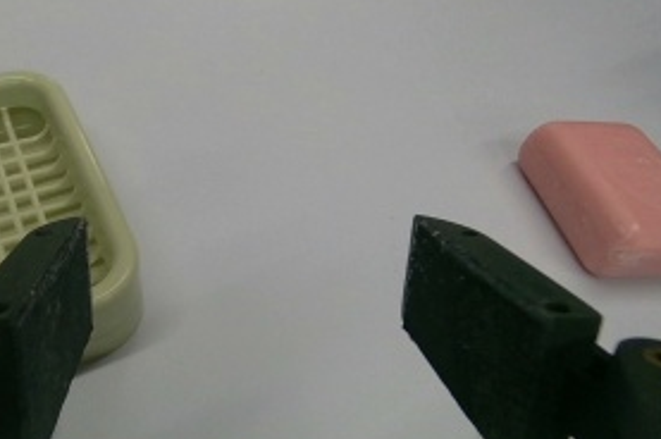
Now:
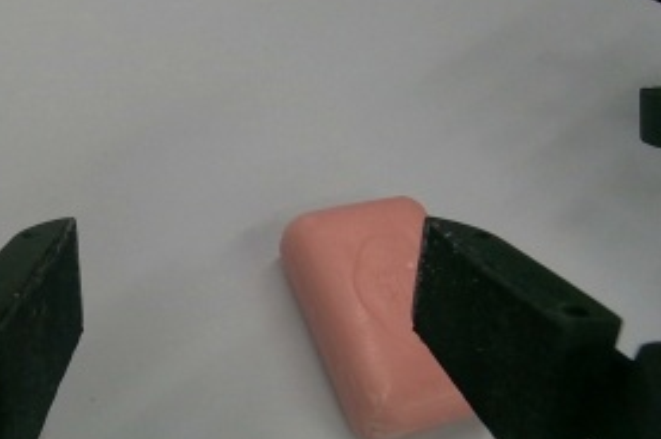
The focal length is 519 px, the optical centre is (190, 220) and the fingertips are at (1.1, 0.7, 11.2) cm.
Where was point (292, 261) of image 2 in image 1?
[540, 153]
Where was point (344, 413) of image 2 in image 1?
[577, 256]
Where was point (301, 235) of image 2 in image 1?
[551, 133]
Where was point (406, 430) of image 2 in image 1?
[647, 256]
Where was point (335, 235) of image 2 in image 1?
[578, 138]
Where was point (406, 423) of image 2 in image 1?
[649, 249]
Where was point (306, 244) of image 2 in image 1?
[556, 139]
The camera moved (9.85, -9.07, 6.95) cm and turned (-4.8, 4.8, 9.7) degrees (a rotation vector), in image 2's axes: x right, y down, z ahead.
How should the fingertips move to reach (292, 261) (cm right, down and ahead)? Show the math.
In image 1: (540, 153)
Lens distortion: small
With the camera's turn undone = (540, 153) rotated by (4.8, -4.8, -9.7) degrees = (467, 60)
Shift in y = 60 - 261 = -201 px
Pixels from centre = 60 - 220 = -160 px
Depth = (focal length * move down - pixels from centre * move ahead) / shift = (519 * (-9.07) - (-160) * 6.95) / (-201) = (-4707.33 - (-1112)) / (-201) = -3595.33 / (-201) = 17.9 cm
Right of the camera = (x - centre x) * depth / focal length = (292 - 190) * 17.9 / 519 = 3.5 cm
Down from the camera = (y - centre y) * depth / focal length = (261 - 220) * 17.9 / 519 = 1.4 cm
From the fingertips = (right, down, depth) - fingertips = (3.5, 1.4, 17.9) - (1.1, 0.7, 11.2) = (2.4, 0.7, 6.7) cm
Between the fingers? no
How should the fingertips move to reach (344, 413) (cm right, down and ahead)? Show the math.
In image 1: (577, 256)
Lens distortion: small
With the camera's turn undone = (577, 256) rotated by (4.8, -4.8, -9.7) degrees = (511, 153)
Shift in y = 153 - 413 = -260 px
Pixels from centre = 153 - 220 = -67 px
Depth = (focal length * move down - pixels from centre * move ahead) / shift = (519 * (-9.07) - (-67) * 6.95) / (-260) = (-4707.33 - (-465.65)) / (-260) = -4241.68 / (-260) = 16.3 cm
Right of the camera = (x - centre x) * depth / focal length = (344 - 190) * 16.3 / 519 = 4.8 cm
Down from the camera = (y - centre y) * depth / focal length = (413 - 220) * 16.3 / 519 = 6.1 cm
From the fingertips = (right, down, depth) - fingertips = (4.8, 6.1, 16.3) - (1.1, 0.7, 11.2) = (3.7, 5.4, 5.1) cm
Between the fingers? no
